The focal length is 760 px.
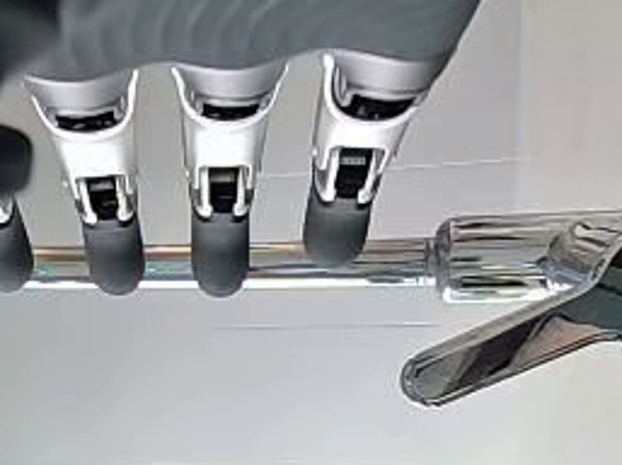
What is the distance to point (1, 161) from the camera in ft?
0.227

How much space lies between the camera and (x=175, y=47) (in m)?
0.100

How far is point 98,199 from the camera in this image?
0.622 feet

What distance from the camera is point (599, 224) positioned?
31.9 centimetres

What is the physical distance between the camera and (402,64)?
113 mm

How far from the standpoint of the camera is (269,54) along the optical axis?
0.341ft

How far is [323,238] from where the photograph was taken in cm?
18.2

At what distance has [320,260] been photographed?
7.39 inches
